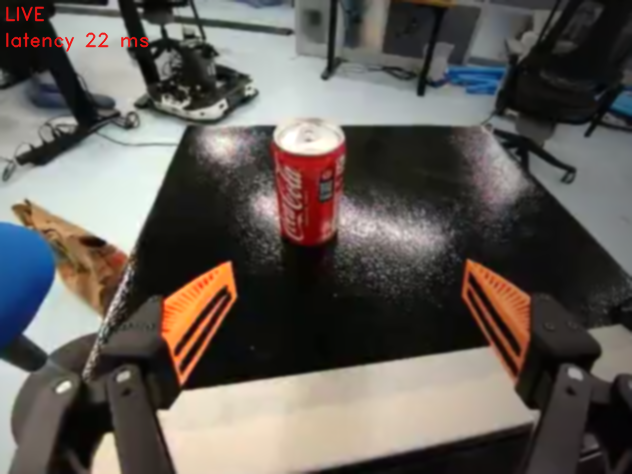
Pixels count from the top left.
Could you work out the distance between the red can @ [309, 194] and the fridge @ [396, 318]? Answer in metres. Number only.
0.122

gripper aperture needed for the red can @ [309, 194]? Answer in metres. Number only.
0.055

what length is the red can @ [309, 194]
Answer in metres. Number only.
0.114

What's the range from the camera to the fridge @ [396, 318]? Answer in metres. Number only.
0.235

